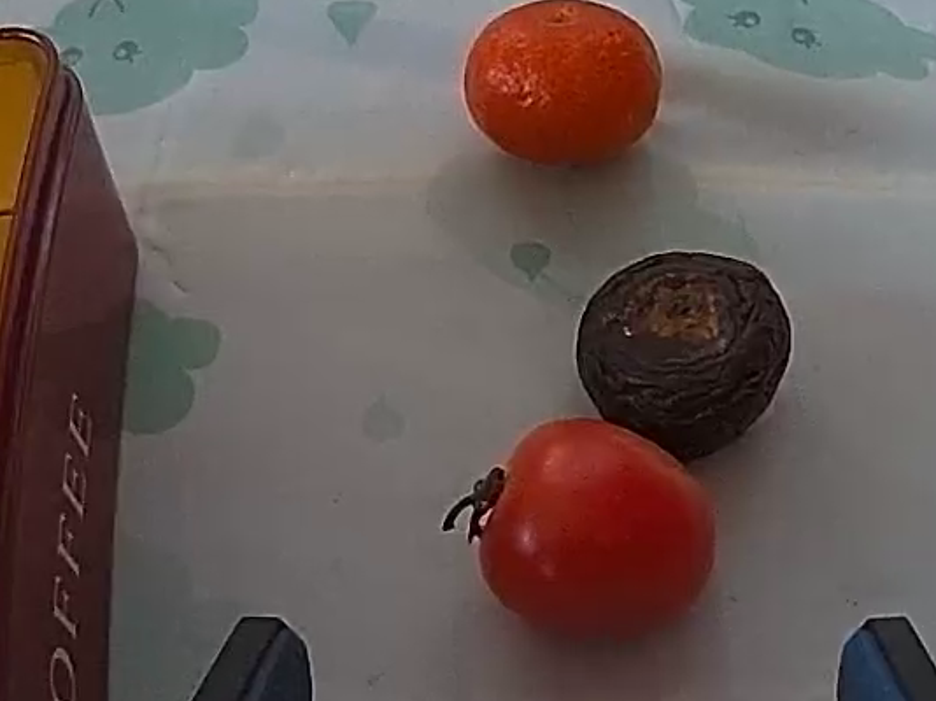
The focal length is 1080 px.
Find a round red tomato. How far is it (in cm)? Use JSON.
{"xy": [598, 524], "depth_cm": 14.5}
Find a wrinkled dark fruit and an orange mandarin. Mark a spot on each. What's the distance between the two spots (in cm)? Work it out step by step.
Wrinkled dark fruit: pixel (686, 354), depth ~ 16.9 cm
Orange mandarin: pixel (563, 77), depth ~ 19.8 cm
Offset in the image plane ~ 5.6 cm
Depth offset = 19.8 - 16.9 = 2.9 cm
Distance = sqrt(offset in the image plane**2 + depth offset**2) = sqrt(5.6**2 + 2.9**2) = 6.3 cm
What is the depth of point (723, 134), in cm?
22.7
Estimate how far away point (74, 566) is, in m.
0.14
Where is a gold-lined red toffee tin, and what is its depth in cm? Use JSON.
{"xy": [60, 433], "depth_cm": 14.5}
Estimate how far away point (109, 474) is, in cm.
16.9
